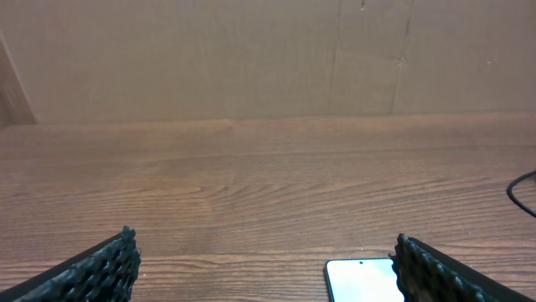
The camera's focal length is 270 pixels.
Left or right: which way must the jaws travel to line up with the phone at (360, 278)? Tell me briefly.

To reach the phone at (360, 278), the hand has to go right.

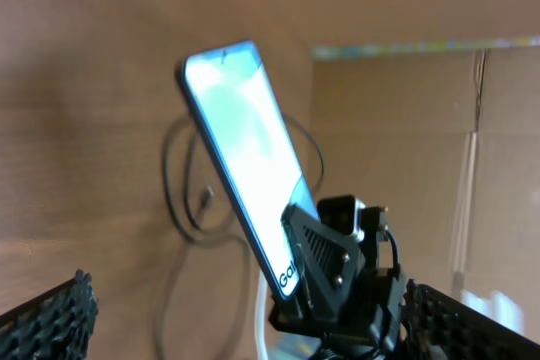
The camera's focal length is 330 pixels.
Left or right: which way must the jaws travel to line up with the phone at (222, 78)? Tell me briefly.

To reach the phone at (222, 78), the hand has to go left.

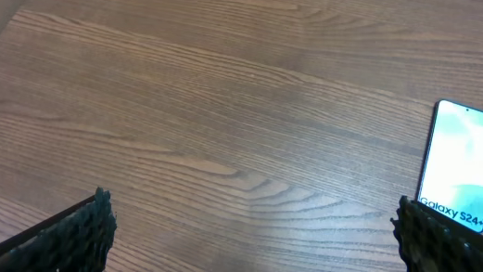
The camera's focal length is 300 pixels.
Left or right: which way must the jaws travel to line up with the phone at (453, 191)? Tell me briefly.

To reach the phone at (453, 191), the hand has to go right.

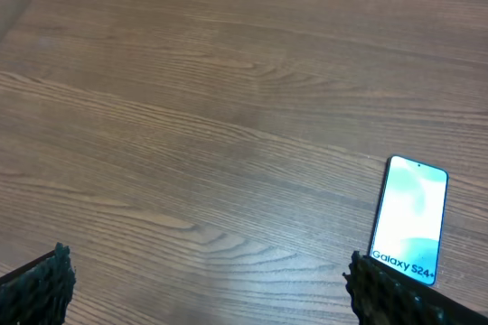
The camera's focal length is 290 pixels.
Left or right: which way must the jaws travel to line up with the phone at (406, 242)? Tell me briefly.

To reach the phone at (406, 242), the hand has to go right.

